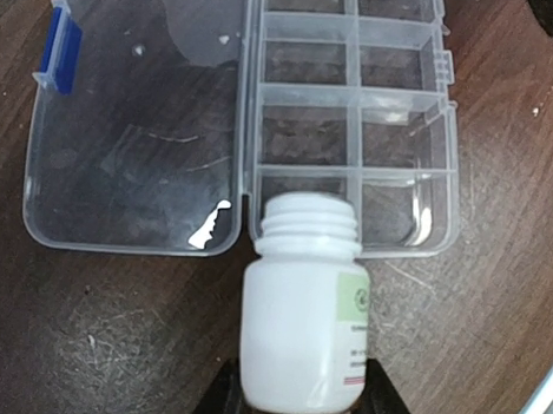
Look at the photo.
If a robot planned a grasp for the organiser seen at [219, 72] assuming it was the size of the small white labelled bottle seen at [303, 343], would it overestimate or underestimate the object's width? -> Underestimate
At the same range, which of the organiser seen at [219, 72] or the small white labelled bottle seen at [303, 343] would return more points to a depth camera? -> The organiser
